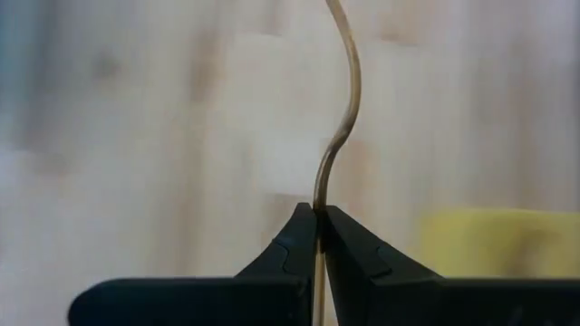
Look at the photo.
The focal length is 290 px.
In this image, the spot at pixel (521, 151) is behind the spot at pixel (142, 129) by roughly 61 millimeters.
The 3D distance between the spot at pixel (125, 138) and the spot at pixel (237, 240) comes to 113 millimeters.
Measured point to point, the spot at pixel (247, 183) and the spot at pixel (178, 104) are 80 millimeters apart.
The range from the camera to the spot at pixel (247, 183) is 230 millimeters.
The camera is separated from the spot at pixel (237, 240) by 226 millimeters.
